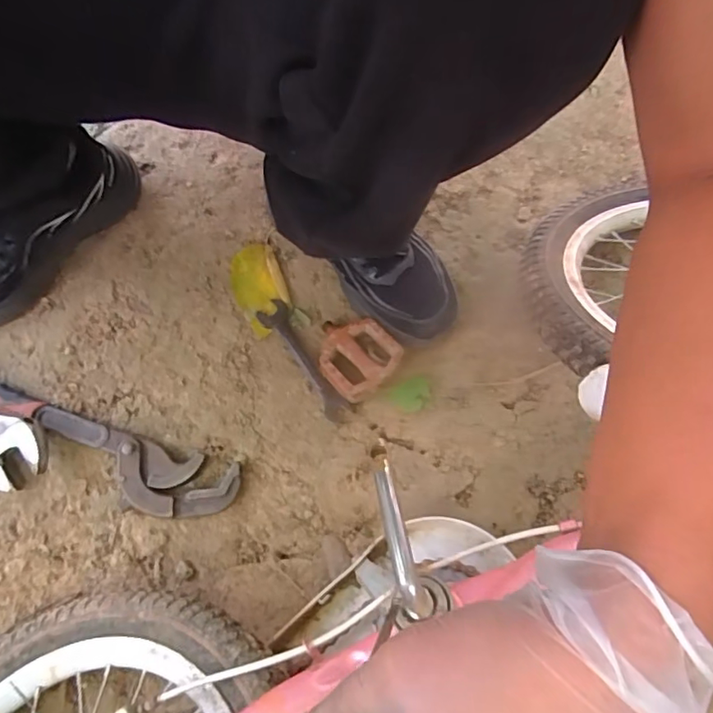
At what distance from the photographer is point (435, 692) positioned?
16.0 cm

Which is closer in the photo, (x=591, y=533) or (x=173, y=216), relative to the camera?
(x=591, y=533)

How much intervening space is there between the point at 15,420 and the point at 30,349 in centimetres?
9.7

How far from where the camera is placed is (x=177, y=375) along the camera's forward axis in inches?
21.81

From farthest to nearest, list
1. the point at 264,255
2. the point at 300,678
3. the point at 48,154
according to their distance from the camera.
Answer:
the point at 264,255
the point at 48,154
the point at 300,678

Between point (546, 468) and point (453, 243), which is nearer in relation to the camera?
point (546, 468)

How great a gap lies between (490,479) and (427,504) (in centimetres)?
6.9

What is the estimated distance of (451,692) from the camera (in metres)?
0.158

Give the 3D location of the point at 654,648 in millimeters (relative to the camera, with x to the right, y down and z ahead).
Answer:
(84, 83, 148)

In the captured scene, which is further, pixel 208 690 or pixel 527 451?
pixel 527 451

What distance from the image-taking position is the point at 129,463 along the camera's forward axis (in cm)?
50.0

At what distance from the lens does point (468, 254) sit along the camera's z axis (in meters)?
0.608

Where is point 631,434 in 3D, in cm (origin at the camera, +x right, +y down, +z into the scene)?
(10.3, 2.9, 19.6)

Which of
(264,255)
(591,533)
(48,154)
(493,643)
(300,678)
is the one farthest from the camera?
(264,255)

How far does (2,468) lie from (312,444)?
0.964ft

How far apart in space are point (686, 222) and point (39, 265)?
23.34 inches

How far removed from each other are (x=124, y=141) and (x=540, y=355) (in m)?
0.567

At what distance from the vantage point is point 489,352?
0.569 meters

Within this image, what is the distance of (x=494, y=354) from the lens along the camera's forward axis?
22.41 inches

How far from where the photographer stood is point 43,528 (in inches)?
19.74

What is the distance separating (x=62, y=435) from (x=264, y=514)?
220 millimetres

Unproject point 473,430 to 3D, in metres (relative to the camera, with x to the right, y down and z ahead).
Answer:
(0.121, 0.077, 0.543)

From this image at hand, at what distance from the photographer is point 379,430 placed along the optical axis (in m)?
0.546
